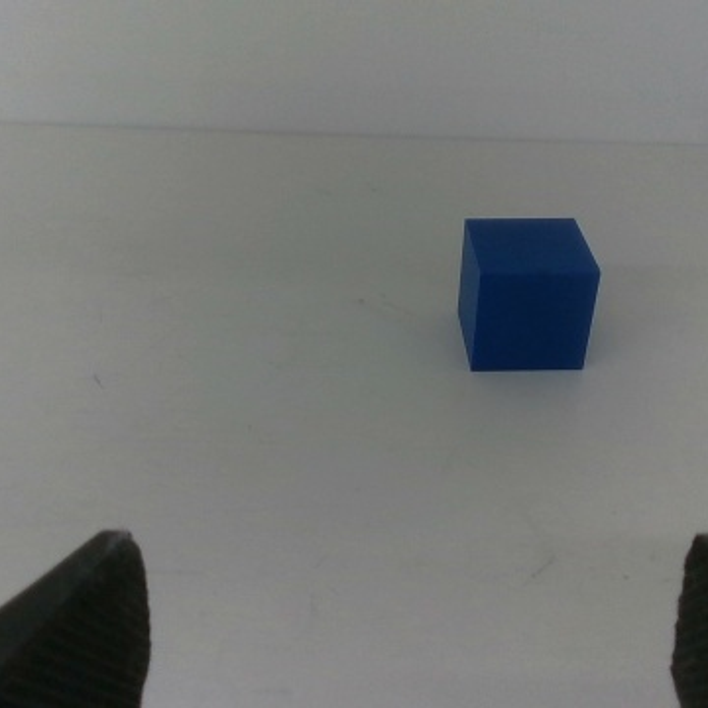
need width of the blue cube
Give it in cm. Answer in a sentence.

It measures about 6.2 centimetres.

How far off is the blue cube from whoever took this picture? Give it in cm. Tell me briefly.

Roughly 37.7 centimetres.

